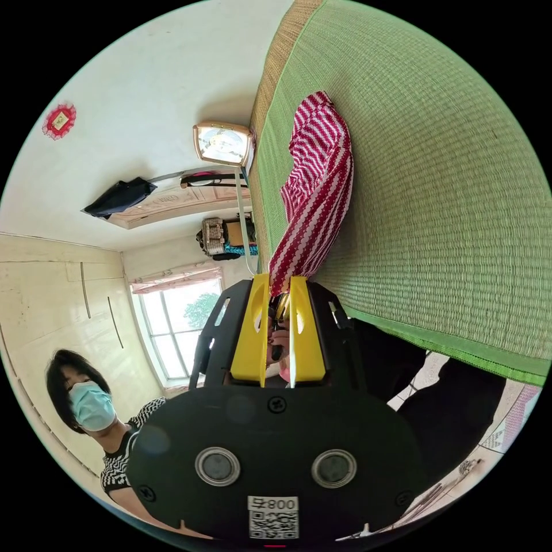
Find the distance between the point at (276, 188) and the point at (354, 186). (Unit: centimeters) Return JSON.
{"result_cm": 32.9}
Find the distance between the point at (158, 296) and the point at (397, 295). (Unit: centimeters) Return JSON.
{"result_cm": 305.1}
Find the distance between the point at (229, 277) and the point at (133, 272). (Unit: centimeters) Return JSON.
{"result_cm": 165.9}
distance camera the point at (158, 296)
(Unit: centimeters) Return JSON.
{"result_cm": 232.8}
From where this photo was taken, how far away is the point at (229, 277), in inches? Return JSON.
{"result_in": 95.1}
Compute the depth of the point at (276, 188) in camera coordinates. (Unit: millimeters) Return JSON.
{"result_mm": 438}
